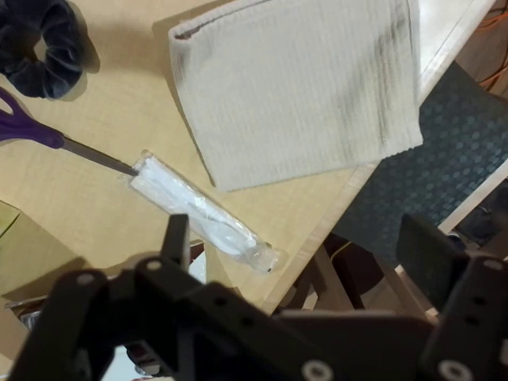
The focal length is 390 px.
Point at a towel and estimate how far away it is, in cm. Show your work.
Position in the image: (300, 95)
Endpoints: (181, 105), (418, 61)
Size in pixels = sqrt((418 - 181)**2 + (105 - 61)**2) = 241 px
True size ~ 23.1 cm
Depth = focal length * true size / size in pixels = 390 * 23.1 / 241 = 37.4 cm
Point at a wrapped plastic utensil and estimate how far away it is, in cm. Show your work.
Position in the image: (200, 209)
Endpoints: (135, 165), (272, 270)
Size in pixels = sqrt((272 - 135)**2 + (270 - 165)**2) = 173 px
True size ~ 21.2 cm
Depth = focal length * true size / size in pixels = 390 * 21.2 / 173 = 47.8 cm
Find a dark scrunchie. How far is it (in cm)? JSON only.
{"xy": [34, 44], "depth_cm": 38.1}
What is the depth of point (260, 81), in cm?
38.4
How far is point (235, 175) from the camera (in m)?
0.43
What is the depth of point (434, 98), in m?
0.68
